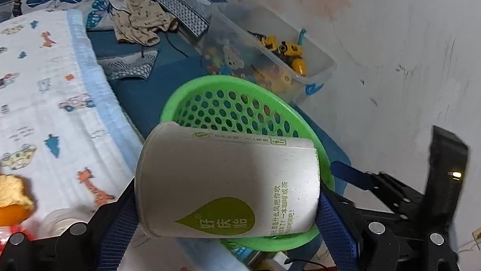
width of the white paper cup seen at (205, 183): 48 mm
